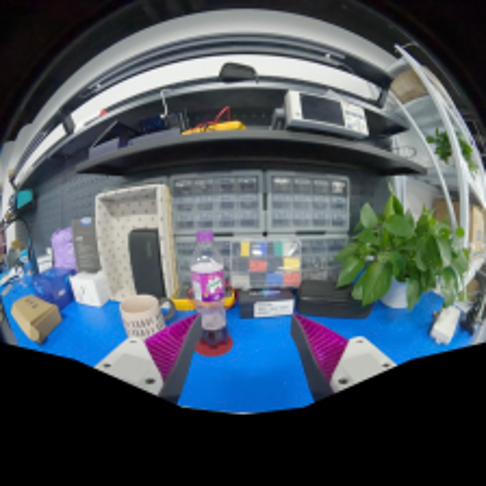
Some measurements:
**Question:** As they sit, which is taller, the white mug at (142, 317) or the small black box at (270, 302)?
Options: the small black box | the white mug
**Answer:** the white mug

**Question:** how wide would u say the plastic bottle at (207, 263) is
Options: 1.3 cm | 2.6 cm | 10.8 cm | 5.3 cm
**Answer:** 5.3 cm

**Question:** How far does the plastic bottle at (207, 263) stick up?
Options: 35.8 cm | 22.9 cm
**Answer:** 22.9 cm

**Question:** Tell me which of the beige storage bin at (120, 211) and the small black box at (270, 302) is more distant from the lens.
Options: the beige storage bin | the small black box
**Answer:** the beige storage bin

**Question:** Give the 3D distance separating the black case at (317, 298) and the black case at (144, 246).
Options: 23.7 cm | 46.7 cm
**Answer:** 46.7 cm

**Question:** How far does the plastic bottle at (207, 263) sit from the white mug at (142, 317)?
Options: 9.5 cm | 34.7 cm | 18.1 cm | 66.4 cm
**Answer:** 18.1 cm

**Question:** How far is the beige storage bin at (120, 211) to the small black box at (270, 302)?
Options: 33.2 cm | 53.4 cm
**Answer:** 53.4 cm

